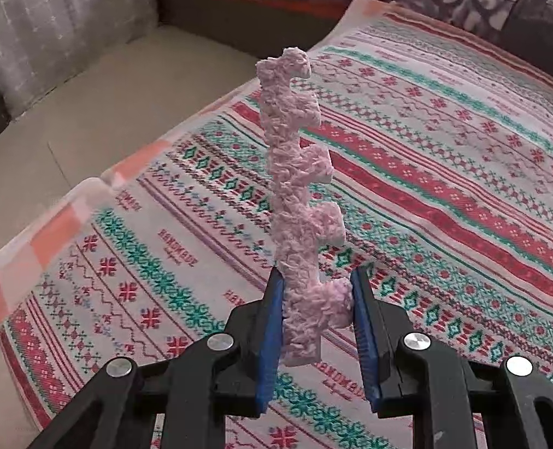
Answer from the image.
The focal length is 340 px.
(1) Is pixel (x=428, y=305) less than 100 mm from the camera?
Solution: no
(2) What distance is there between pixel (x=478, y=31) and pixel (x=428, y=305)?
Solution: about 436 mm
(3) Which is the far one, pixel (x=216, y=4) or pixel (x=352, y=140)?
Solution: pixel (x=216, y=4)
(4) Is pixel (x=325, y=195) nearer the camera than pixel (x=478, y=31), or is it the reverse?
Solution: pixel (x=325, y=195)
(5) Work out how far pixel (x=357, y=112) is from the camera's viewpoint.
Solution: about 303 mm
(6) Determine the distance from pixel (x=216, y=4) to pixel (x=352, y=140).
Solution: about 790 mm
(7) If I'm looking through this camera, how far away is pixel (x=198, y=332)?
Solution: about 207 mm
(8) Measure the straight-line distance from pixel (x=198, y=332) to pixel (x=325, y=195).
Solution: about 137 mm
